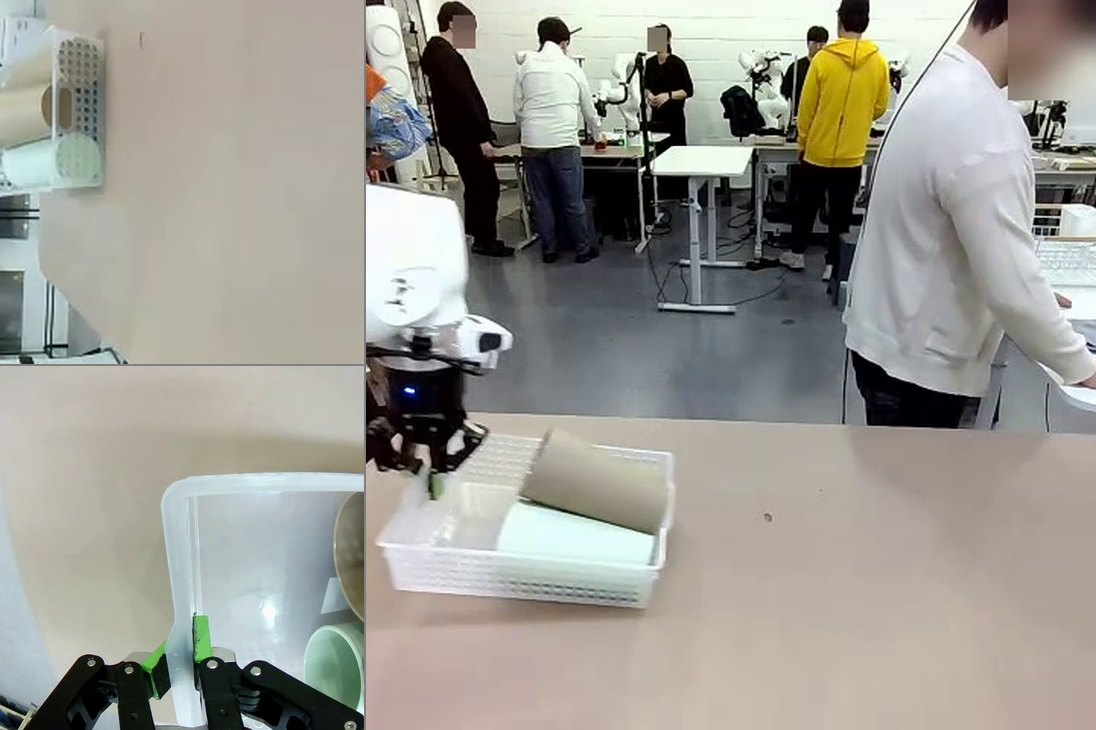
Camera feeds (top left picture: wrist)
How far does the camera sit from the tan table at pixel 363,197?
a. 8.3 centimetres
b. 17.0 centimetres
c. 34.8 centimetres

c. 34.8 centimetres

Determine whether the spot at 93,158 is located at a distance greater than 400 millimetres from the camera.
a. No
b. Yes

b. Yes

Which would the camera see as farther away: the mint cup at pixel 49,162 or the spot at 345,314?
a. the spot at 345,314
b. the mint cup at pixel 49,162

b. the mint cup at pixel 49,162

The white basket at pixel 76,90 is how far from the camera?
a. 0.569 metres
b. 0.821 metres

b. 0.821 metres

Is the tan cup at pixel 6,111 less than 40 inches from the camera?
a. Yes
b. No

a. Yes

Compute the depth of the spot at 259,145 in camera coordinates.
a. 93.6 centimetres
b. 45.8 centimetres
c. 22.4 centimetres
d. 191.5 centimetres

b. 45.8 centimetres

